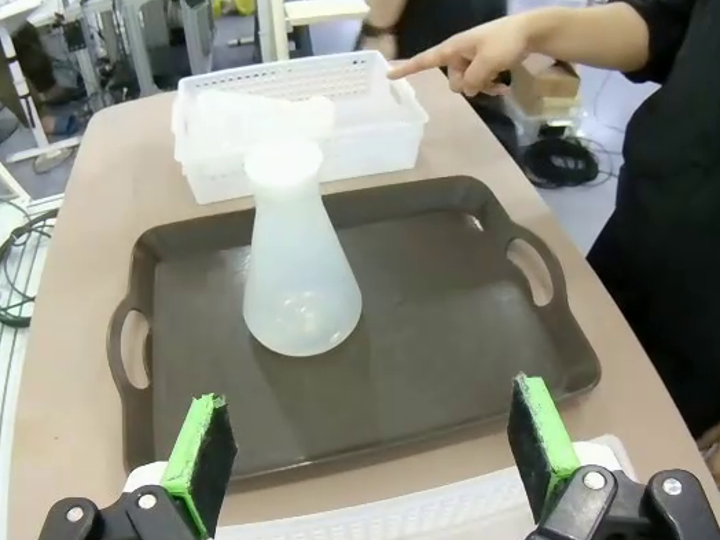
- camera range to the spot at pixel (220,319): 44.5 centimetres
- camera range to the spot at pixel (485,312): 45.0 centimetres
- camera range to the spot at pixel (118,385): 36.4 centimetres
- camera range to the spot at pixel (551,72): 198.5 centimetres
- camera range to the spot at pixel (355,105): 70.6 centimetres
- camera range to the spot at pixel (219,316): 44.8 centimetres
